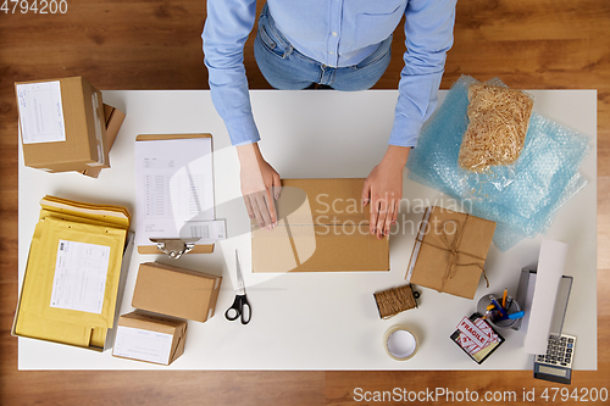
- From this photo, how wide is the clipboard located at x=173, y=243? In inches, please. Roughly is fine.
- around 10 inches
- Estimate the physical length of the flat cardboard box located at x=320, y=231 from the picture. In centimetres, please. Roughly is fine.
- around 33 centimetres
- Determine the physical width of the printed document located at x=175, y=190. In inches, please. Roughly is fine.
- around 8 inches
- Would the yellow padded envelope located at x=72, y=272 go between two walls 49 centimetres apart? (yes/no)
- yes
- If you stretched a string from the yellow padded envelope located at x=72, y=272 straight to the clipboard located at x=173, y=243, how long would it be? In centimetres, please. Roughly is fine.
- around 27 centimetres
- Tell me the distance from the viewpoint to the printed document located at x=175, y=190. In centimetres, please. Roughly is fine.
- around 112 centimetres
